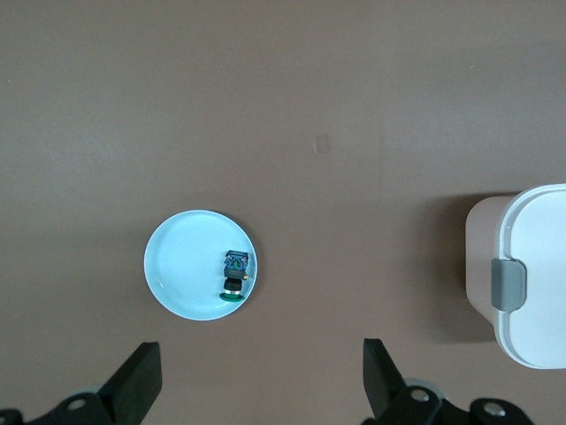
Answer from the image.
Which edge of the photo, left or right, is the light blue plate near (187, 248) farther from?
right
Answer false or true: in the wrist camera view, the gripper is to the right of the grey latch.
false
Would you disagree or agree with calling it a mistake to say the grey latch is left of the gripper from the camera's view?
agree
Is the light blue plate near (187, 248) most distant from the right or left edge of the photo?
right
